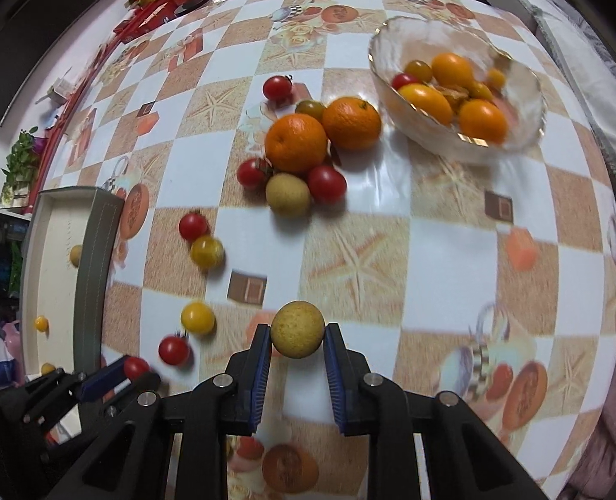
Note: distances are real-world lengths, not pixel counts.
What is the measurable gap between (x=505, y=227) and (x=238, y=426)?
178 millimetres

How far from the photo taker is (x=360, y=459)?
0.393 feet

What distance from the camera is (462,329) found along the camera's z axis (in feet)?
0.410

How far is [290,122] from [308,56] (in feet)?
0.374

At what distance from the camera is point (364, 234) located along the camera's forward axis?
0.146 meters

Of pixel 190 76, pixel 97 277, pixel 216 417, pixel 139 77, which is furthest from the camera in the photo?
pixel 139 77

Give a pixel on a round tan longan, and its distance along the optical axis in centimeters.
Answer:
(297, 334), 10.5 centimeters

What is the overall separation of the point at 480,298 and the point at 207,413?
0.150 meters

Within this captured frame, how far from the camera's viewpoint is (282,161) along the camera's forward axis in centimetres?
13.8

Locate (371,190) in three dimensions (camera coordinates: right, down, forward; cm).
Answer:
(3.9, -3.7, 15.0)

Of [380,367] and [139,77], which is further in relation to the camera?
[139,77]

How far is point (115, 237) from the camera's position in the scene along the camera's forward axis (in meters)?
0.187

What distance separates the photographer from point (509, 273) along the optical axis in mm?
124

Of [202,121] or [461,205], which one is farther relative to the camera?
[202,121]

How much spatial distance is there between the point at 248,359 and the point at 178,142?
192mm

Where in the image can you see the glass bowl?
(526, 131)

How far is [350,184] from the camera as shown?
15.3 centimetres

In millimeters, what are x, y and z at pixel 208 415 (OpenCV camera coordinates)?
(-27, 46, 56)

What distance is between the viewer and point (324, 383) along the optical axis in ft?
0.441
